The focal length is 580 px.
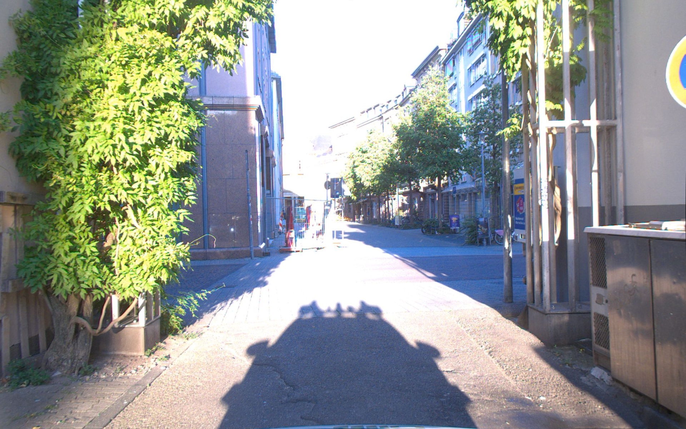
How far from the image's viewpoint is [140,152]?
5.85 m

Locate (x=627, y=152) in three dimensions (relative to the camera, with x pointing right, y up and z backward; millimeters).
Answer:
(3055, 611, -6309)

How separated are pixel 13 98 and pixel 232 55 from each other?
2.32 metres

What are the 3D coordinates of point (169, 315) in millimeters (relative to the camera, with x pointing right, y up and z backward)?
(-2210, -1232, -7131)

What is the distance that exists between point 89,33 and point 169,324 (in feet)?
10.9

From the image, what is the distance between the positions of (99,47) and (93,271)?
2196mm

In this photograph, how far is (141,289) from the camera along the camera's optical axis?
18.3ft

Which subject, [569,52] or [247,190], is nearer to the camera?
[569,52]

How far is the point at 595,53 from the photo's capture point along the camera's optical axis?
6.30 metres

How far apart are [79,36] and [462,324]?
17.7 feet

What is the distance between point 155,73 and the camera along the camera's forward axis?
5.81m

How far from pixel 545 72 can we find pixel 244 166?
1494 centimetres

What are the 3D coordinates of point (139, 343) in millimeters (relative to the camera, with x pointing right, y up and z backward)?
(-2202, -1333, -6085)

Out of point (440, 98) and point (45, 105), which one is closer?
point (45, 105)

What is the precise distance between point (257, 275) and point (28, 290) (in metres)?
9.58

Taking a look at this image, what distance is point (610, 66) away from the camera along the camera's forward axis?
6.55 metres

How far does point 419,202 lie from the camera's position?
251 ft

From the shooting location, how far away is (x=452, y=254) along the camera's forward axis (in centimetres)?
2033

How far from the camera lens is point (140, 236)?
5.78 m

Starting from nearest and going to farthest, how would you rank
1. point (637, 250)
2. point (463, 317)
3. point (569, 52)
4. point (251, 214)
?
1. point (637, 250)
2. point (569, 52)
3. point (463, 317)
4. point (251, 214)

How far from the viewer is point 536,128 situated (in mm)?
6514

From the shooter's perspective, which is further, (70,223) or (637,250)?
(70,223)

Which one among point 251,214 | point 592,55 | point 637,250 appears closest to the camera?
point 637,250
